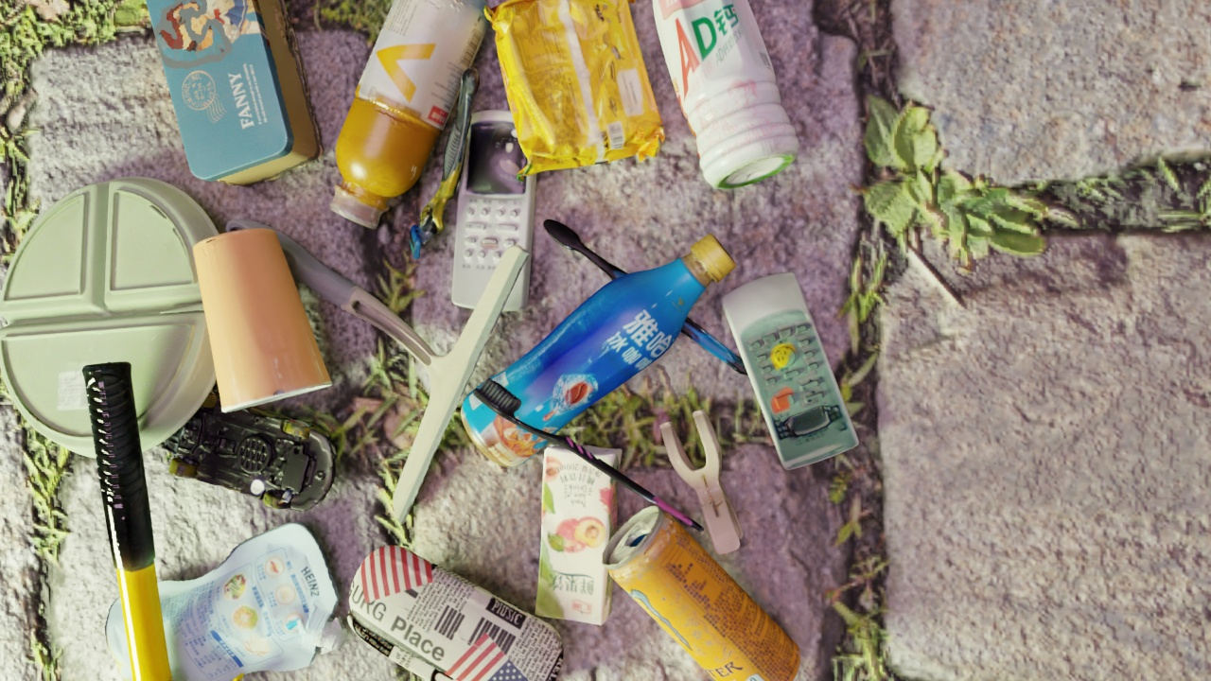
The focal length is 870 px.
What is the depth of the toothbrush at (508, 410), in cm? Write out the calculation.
Edges: (482, 381), (694, 529)
Real size parallel to the image plane ≈ 17.7 cm
Apparent size = √((694 − 482)² + (529 − 381)²) = 259 px
Distance = focal length × real size / apparent size = 870 × 17.7 / 259 = 59.5 cm
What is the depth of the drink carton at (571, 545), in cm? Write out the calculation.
Edges: (580, 458), (573, 621)
Real size parallel to the image plane ≈ 11.9 cm
Apparent size = √((580 − 573)² + (621 − 458)²) = 163 px
Distance = focal length × real size / apparent size = 870 × 11.9 / 163 = 63.5 cm
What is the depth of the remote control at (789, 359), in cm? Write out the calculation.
Edges: (754, 279), (823, 459)
Real size parallel to the image plane ≈ 13.6 cm
Apparent size = √((823 − 754)² + (459 − 279)²) = 193 px
Distance = focal length × real size / apparent size = 870 × 13.6 / 193 = 61.3 cm
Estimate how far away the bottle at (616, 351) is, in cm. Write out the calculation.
Edges: (476, 447), (723, 248)
Real size parallel to the image plane ≈ 22.3 cm
Apparent size = √((723 − 476)² + (447 − 248)²) = 317 px
Distance = focal length × real size / apparent size = 870 × 22.3 / 317 = 61.2 cm
